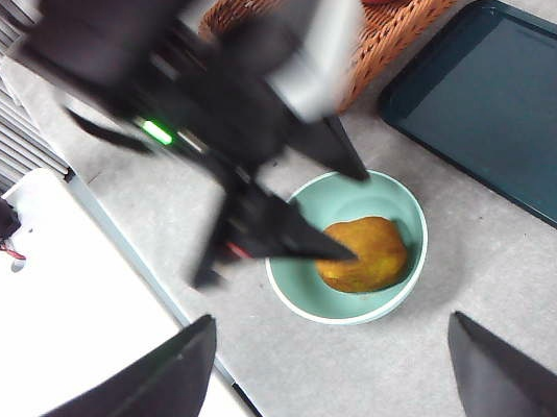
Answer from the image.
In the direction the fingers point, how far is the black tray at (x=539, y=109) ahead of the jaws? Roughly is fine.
12 inches.
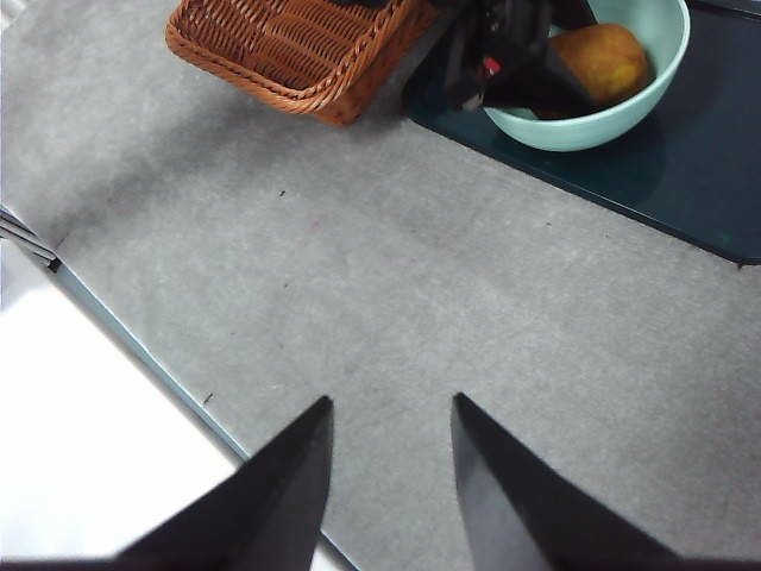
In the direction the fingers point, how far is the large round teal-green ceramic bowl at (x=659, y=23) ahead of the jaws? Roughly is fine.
9 inches.
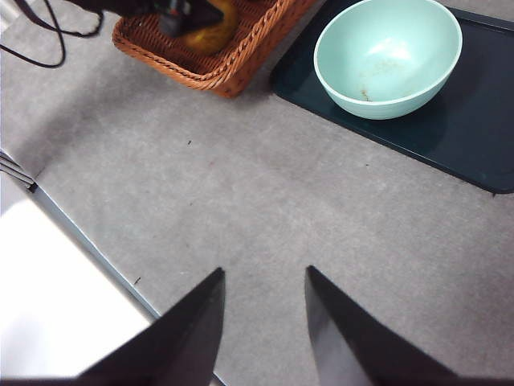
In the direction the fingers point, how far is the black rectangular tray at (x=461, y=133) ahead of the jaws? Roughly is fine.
8 inches.
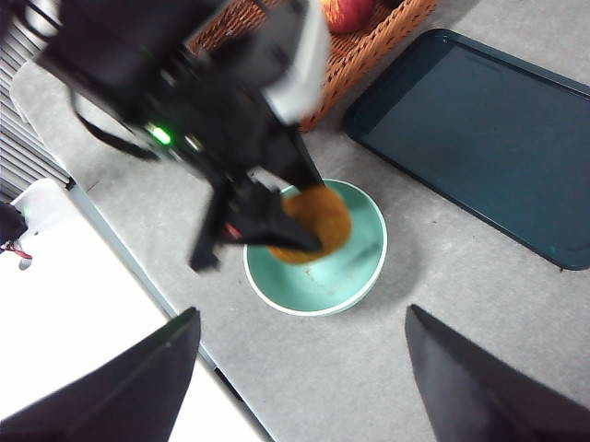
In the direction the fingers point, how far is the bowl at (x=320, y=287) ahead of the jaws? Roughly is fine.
9 inches.
